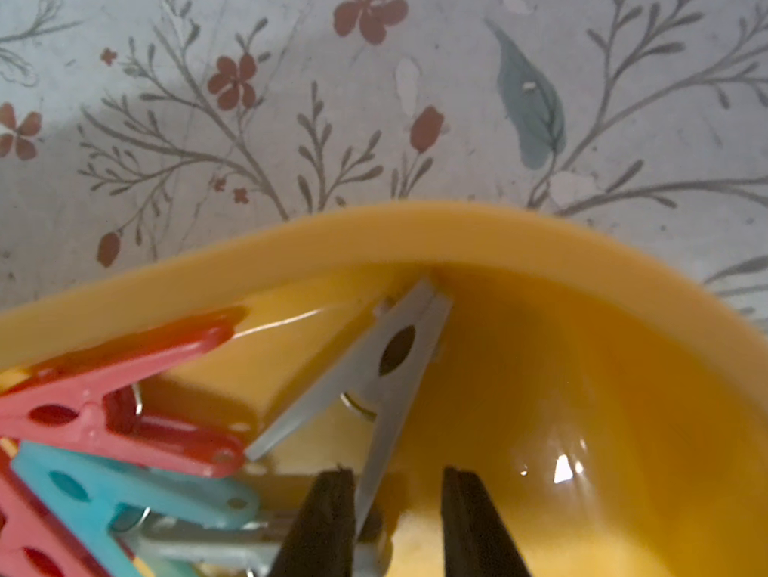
Input: lateral offset of the blue clothespin at 92,490 from the gripper fingers?
A. right: 0.069 m B. left: 0.069 m
Output: B
Input: Shift needed to aim at the grey clothespin at 374,376, excluding any forward motion?
Output: Left: 0.006 m and up: 0.007 m.
Input: From the tips of the fingers, how far forward along the approach axis is the blue clothespin at 92,490?
Output: 0.013 m.
